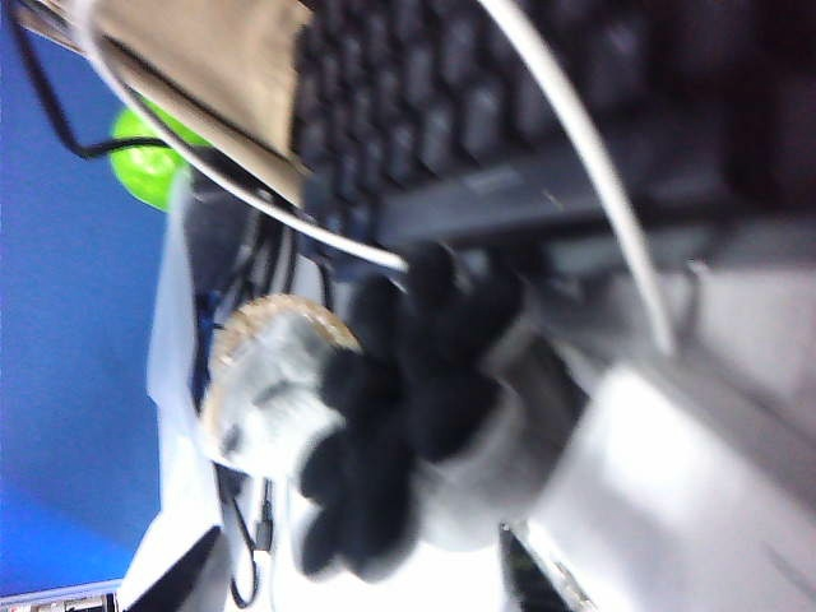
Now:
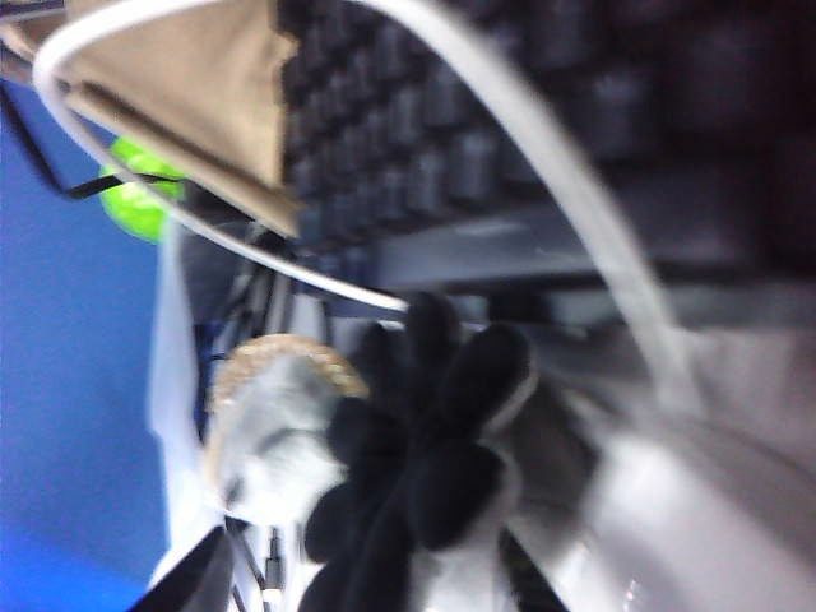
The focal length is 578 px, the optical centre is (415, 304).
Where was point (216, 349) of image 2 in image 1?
[216, 320]
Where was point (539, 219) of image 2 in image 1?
[539, 170]
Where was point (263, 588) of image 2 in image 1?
[252, 549]
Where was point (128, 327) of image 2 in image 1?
[130, 294]
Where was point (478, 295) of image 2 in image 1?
[479, 248]
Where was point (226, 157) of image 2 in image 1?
[238, 121]
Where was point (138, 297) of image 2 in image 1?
[141, 265]
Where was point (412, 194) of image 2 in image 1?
[420, 151]
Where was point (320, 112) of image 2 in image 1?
[335, 76]
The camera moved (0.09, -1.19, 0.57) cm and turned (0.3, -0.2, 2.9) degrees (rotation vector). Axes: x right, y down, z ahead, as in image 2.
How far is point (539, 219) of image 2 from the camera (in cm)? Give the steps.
Match in image 1: (539, 170)
Lens distortion: small
Corrected for the turn = (539, 170) rotated by (-0.3, 0.2, -2.9) degrees = (534, 167)
Parallax in y = 167 − 219 = -52 px
Pixels from centre = 167 − 304 = -137 px
Depth = (focal length × move down − pixels from centre × move ahead) / parallax = (578 × (-1.19) − (-137) × 0.57) / (-52) = (-687.82 − (-78.09)) / (-52) = -609.73 / (-52) = 11.7 cm
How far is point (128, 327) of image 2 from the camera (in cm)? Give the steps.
Match in image 1: (130, 294)
Lens distortion: small
Corrected for the turn = (130, 294) rotated by (-0.3, 0.2, -2.9) degrees = (132, 311)
Parallax in y = 311 − 327 = -16 px
Pixels from centre = 311 − 304 = 7 px
Depth = (focal length × move down − pixels from centre × move ahead) / parallax = (578 × (-1.19) − 7 × 0.57) / (-16) = (-687.82 − 3.99) / (-16) = -691.81 / (-16) = 43.2 cm
